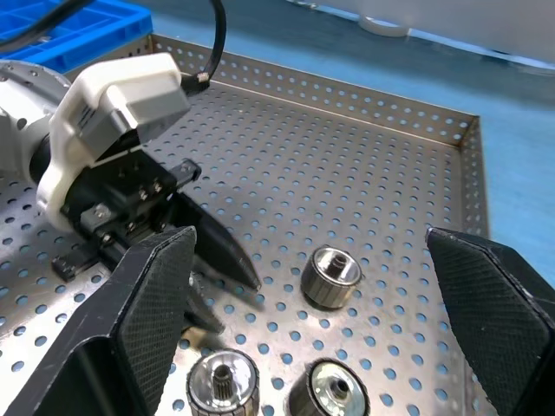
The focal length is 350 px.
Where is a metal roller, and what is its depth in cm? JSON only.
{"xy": [332, 273], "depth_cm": 20.9}
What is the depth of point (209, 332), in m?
0.20
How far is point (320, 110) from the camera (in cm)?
38.8
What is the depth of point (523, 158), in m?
0.35
